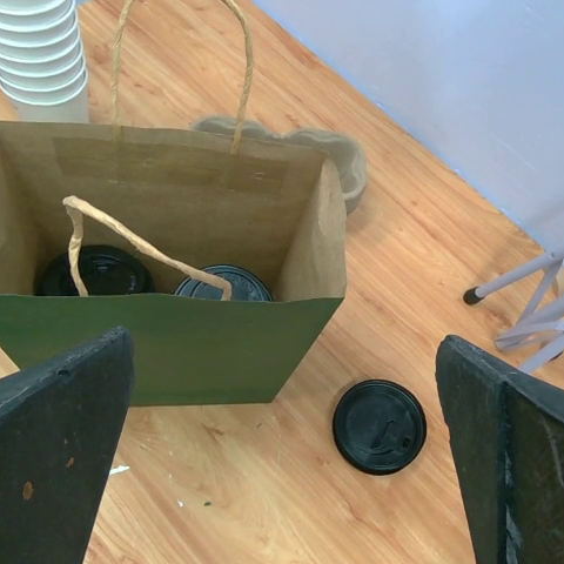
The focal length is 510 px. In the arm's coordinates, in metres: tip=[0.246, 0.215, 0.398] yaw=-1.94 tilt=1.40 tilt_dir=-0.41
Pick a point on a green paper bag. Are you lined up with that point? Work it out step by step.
Green paper bag: pixel (163, 347)
Going straight down, the gripper lands at: (208, 495)
Gap right in the image ≈ -0.047 m
Gap up in the image ≈ 0.070 m
Image right, in the arm's axes = (cos(yaw), sin(yaw)) = (cos(-1.94), sin(-1.94)) = (-0.361, -0.933)
Image up, in the arm's axes = (-sin(yaw), cos(yaw)) = (0.933, -0.361)
Move = gap right × image right + gap up × image up = -0.047 × (-0.361, -0.933) + 0.070 × (0.933, -0.361) = (0.082, 0.019) m
Goal = tip + move = (0.246, 0.215) + (0.082, 0.019) = (0.328, 0.234) m
Distance to move = √(0.082² + 0.019²) = 0.084 m
Lined up (within 0.02 m)? 0.084 ≥ 0.02, so no
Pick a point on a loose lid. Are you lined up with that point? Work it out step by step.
Loose lid: pixel (380, 425)
Going straight down, the gripper lands at: (208, 495)
Gap right in the image ≈ 0.166 m
Gap up in the image ≈ 0.067 m
Image right, in the arm's axes = (cos(yaw), sin(yaw)) = (cos(-1.94), sin(-1.94)) = (-0.361, -0.933)
Image up, in the arm's axes = (-sin(yaw), cos(yaw)) = (0.933, -0.361)
Move = gap right × image right + gap up × image up = 0.166 × (-0.361, -0.933) + 0.067 × (0.933, -0.361) = (0.003, -0.179) m
Goal = tip + move = (0.246, 0.215) + (0.003, -0.179) = (0.249, 0.036) m
Distance to move = √(0.003² + (-0.179)²) = 0.179 m
Lined up (within 0.02 m)? 0.179 ≥ 0.02, so no
